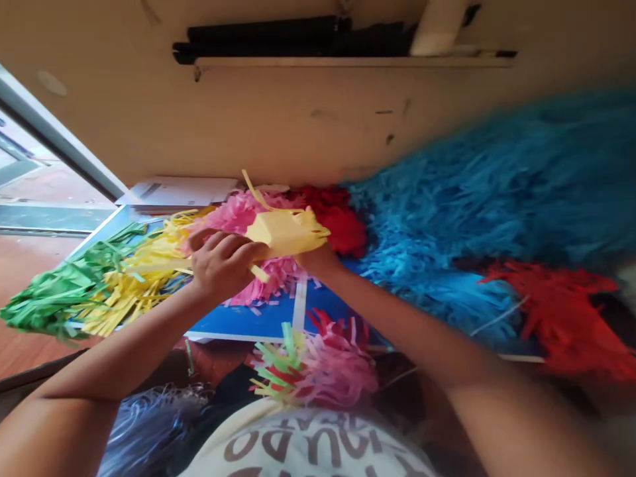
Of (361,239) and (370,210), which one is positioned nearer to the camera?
(361,239)

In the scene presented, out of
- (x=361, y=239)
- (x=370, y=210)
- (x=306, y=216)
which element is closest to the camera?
(x=306, y=216)

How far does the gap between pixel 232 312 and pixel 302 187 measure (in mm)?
537

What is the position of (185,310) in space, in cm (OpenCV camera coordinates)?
(-15.9, 11.5, 23.5)

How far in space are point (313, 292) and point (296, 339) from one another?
0.122 m

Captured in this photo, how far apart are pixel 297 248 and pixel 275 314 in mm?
237

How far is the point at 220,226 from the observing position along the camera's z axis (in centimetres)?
52.8

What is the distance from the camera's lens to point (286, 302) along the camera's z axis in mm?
437

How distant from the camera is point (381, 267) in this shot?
1.651 ft

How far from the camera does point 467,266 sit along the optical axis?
19.82 inches

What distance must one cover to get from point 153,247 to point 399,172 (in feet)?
2.182

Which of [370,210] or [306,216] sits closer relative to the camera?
[306,216]

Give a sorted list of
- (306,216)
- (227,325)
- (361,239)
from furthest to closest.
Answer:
(361,239) > (227,325) > (306,216)

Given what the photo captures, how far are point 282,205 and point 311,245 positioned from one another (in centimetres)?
27.9

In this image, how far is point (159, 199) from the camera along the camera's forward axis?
0.590 metres

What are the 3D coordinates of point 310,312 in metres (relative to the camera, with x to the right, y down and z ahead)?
(-0.017, 0.199, 0.428)

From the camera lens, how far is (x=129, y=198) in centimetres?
59.6

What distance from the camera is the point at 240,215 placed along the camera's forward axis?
0.532m

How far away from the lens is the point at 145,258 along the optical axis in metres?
0.460

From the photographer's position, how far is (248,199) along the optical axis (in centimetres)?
50.2

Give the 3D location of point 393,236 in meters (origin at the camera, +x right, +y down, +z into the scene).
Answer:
(0.181, -0.006, 0.530)

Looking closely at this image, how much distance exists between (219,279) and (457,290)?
18.37 inches

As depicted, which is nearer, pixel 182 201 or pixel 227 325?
pixel 227 325
